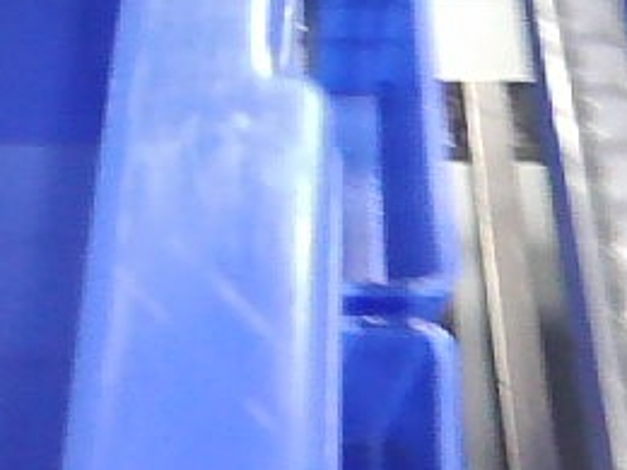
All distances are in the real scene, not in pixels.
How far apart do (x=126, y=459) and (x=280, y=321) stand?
0.02m

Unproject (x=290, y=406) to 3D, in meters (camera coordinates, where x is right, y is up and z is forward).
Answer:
(-0.002, -0.015, 0.104)

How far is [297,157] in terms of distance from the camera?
0.11 metres

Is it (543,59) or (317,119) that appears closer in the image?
(317,119)

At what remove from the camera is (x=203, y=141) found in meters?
0.10

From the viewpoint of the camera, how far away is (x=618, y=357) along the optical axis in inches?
18.57

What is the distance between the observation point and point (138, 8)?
11.1 cm

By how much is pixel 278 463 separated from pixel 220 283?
1.8 centimetres

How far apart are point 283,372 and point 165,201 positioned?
0.067 feet

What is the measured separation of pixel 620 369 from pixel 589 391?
0.01 metres

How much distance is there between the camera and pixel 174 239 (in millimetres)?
110

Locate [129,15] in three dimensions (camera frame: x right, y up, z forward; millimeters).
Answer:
(-18, 22, 117)

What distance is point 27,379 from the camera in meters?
0.28

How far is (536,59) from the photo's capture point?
0.58 meters

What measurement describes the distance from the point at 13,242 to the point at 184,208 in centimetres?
19.2

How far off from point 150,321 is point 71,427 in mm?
12

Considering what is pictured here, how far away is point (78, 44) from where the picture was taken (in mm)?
272

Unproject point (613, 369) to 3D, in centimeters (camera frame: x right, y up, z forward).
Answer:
(11.2, -5.1, 46.7)

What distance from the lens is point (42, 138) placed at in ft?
1.00
